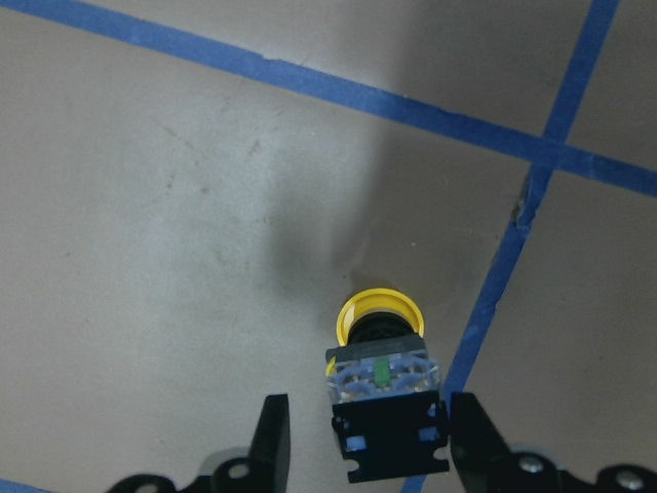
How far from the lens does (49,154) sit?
196 millimetres

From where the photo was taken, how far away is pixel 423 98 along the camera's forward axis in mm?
187

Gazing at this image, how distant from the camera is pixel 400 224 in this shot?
20.2 centimetres

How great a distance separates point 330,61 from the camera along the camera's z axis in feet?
0.602

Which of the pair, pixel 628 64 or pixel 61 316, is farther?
pixel 61 316

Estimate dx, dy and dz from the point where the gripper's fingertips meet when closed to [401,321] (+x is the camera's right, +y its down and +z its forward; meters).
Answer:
(0.016, -0.028, 0.032)

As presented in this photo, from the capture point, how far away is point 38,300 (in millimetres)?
216

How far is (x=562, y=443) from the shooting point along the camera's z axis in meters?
0.235

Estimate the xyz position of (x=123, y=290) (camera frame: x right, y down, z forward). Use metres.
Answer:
(-0.093, 0.019, 0.214)

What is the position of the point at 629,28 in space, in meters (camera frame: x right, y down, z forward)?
(0.112, -0.083, 0.178)

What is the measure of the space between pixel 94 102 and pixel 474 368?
0.201 m

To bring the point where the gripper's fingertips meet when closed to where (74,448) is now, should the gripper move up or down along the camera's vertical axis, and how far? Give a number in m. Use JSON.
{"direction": "down", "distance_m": 0.044}

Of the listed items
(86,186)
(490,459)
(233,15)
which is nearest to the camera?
(490,459)

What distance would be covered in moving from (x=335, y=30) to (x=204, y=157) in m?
0.072

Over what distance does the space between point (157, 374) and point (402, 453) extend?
13.2 centimetres

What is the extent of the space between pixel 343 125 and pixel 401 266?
0.214ft

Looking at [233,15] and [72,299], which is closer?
[233,15]

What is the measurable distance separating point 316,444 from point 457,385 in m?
0.075

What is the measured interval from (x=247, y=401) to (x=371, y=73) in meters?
0.159

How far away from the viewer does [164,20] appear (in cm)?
18.0

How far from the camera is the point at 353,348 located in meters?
0.171

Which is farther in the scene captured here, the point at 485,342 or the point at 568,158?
the point at 485,342

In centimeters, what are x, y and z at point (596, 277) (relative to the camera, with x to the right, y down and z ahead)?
(11.6, 1.3, 20.8)

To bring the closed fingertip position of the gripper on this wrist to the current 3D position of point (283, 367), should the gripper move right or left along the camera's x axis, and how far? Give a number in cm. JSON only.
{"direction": "left", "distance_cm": 3.5}

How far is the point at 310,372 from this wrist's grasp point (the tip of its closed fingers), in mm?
68

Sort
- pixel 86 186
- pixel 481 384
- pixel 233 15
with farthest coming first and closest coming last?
pixel 481 384
pixel 86 186
pixel 233 15

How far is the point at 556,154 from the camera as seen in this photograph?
193 millimetres
